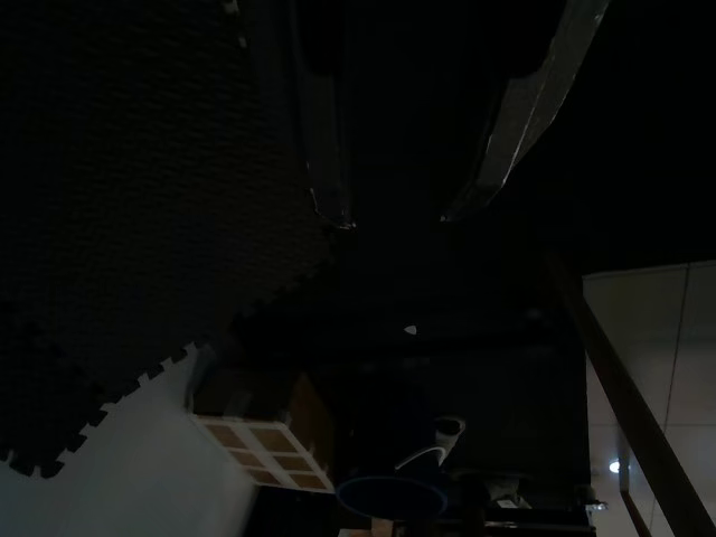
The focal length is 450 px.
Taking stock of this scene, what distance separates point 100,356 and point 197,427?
0.385m

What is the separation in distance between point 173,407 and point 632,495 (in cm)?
139.9

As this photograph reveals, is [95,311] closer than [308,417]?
Yes

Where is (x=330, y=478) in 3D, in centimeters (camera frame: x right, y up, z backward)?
(-6.0, -51.8, -113.5)

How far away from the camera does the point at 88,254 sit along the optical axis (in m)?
0.717

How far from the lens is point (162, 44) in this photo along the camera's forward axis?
65.9cm

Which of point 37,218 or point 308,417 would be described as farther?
point 308,417

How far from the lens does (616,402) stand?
661 mm

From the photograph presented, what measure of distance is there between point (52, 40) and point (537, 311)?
38.22 inches

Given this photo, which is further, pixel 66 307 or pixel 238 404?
pixel 238 404

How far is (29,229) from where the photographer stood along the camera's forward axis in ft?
2.200

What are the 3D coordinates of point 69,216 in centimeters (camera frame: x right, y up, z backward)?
(-43.6, 8.8, -68.8)

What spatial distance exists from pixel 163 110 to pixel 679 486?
2.931 feet

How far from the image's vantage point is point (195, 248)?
793 mm

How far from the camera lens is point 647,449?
0.607 m

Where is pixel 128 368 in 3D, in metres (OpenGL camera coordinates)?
(-0.407, -0.171, -0.807)

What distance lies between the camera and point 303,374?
1066mm

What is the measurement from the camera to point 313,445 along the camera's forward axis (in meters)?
1.070

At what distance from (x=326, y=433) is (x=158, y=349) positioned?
49.3 cm

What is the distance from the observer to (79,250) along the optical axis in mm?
709

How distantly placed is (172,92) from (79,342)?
17.32 inches
